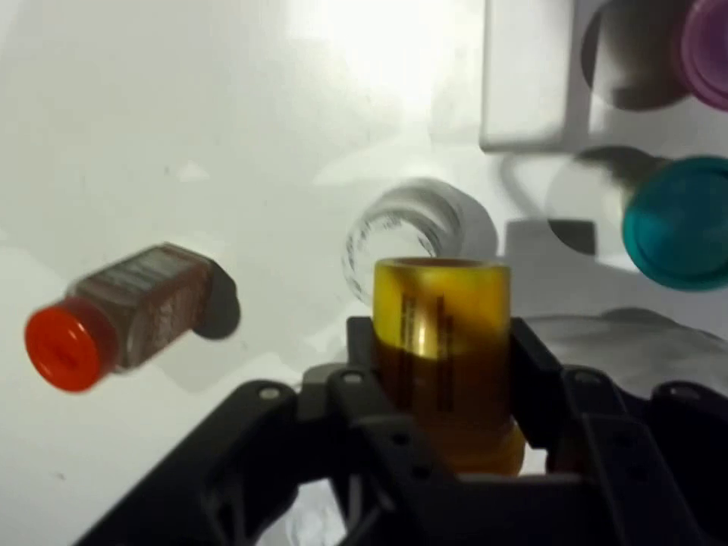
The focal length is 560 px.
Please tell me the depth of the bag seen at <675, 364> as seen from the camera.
Around 0.238 m.

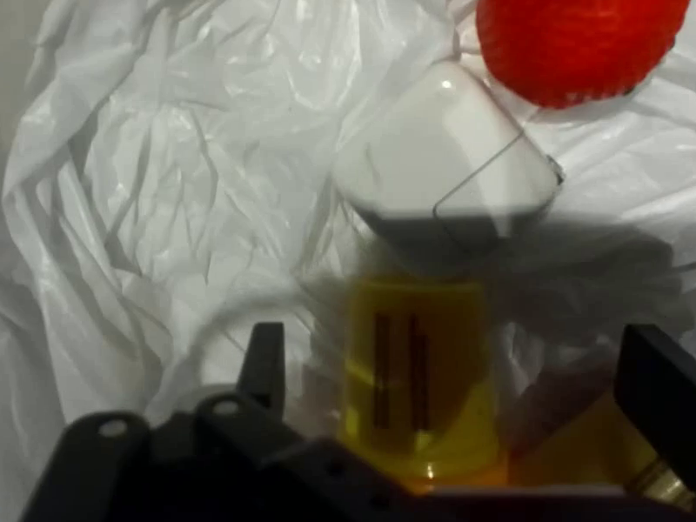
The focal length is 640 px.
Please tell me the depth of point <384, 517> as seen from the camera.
Around 0.082 m.

